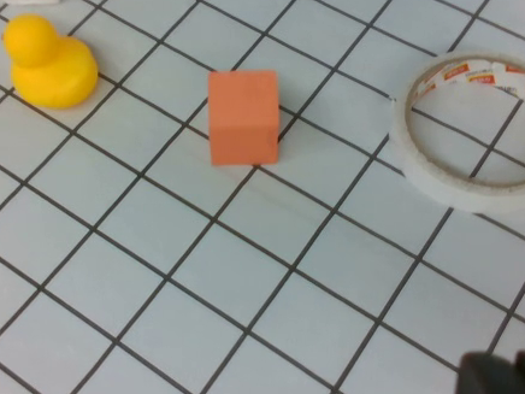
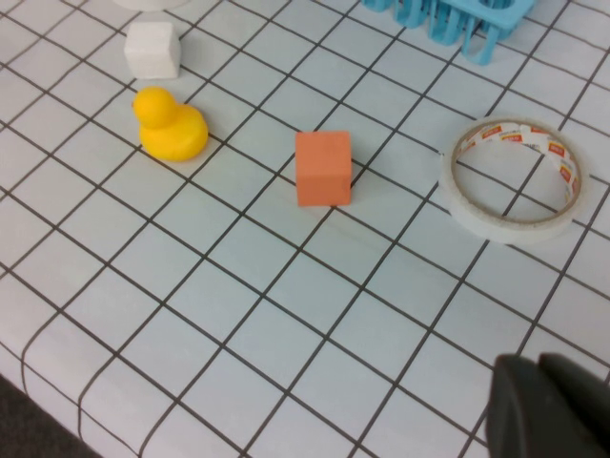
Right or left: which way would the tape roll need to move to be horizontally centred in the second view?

Left

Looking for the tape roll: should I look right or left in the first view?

Right

